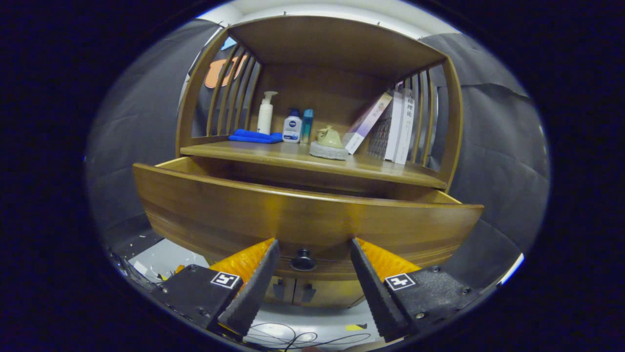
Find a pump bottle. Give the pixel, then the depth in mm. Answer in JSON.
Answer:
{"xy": [265, 113], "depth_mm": 452}

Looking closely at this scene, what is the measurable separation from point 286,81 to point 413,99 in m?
0.45

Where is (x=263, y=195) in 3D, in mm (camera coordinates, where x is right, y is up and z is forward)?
(-45, -17, 125)

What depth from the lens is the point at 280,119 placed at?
0.54 meters

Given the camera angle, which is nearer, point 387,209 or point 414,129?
point 387,209

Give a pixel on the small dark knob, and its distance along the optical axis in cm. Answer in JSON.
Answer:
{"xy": [302, 259], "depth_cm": 12.7}

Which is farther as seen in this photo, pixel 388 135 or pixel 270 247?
pixel 388 135

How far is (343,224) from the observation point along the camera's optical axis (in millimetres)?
134

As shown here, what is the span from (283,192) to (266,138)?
1.115 feet

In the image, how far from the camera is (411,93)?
334 mm

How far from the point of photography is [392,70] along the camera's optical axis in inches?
14.16

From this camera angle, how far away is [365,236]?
0.14m

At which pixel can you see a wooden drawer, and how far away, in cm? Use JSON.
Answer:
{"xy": [308, 220], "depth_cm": 13.2}

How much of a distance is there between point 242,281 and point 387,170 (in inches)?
10.72

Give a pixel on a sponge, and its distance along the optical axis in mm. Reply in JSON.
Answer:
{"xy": [328, 150], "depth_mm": 269}

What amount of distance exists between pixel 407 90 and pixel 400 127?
0.14 metres

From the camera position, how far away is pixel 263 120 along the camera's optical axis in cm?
45.6

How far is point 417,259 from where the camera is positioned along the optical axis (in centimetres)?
15.8

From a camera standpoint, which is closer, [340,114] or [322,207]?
[322,207]

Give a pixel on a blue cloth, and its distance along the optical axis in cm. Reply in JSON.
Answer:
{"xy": [255, 136], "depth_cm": 41.0}

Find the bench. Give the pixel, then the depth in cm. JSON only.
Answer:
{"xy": [273, 155], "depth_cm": 23.8}

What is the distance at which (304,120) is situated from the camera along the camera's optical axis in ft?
1.64

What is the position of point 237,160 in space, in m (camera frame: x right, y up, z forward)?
(-0.127, 0.033, 0.225)
